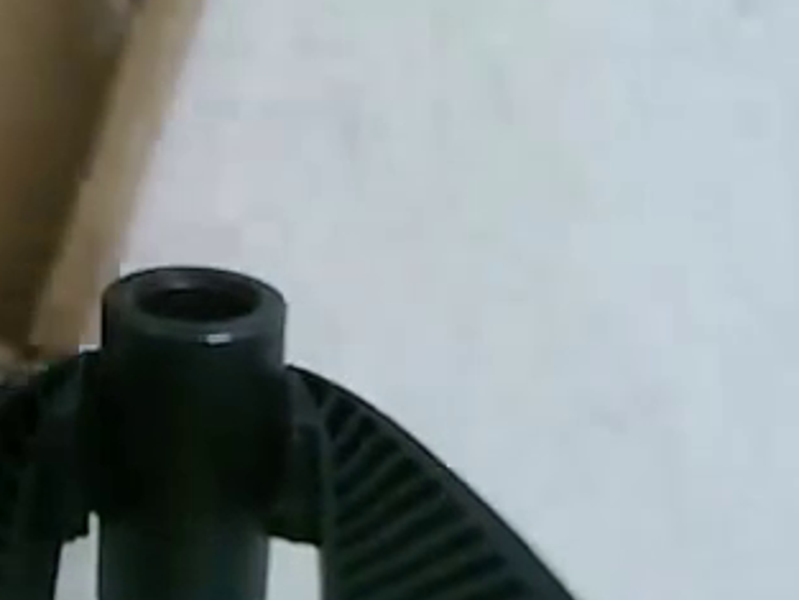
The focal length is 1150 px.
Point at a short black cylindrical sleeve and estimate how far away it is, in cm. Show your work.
Pixel: (190, 506)
Edge pixels: (86, 447), (289, 469)
Apparent size = √((289 - 86)² + (469 - 447)²) = 204 px
Real size ≈ 2.2 cm
Depth = focal length · real size / apparent size = 1150 · 2.2 / 204 = 12.4 cm
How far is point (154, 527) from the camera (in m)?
0.119
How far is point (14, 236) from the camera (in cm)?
17.4
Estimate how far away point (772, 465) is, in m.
0.178
